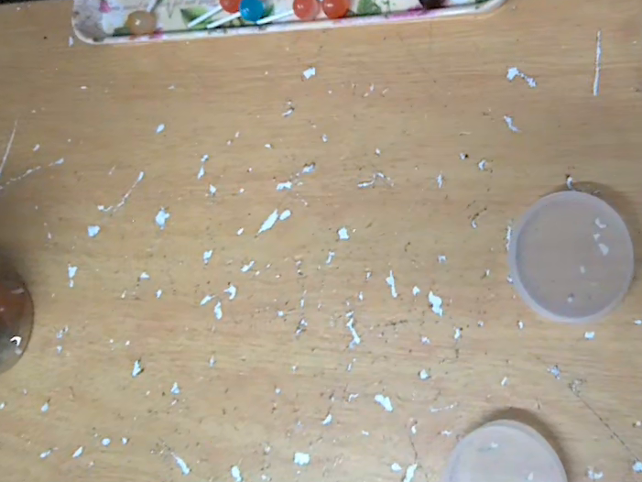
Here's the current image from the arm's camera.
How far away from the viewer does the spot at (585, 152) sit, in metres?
approximately 0.269 m

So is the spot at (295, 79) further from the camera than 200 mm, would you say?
yep

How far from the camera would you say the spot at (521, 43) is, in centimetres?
approximately 29.2 cm

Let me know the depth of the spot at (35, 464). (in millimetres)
approximately 398 mm

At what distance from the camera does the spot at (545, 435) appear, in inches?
approximately 10.3 in

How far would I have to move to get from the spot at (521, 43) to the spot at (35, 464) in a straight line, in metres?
approximately 0.348 m

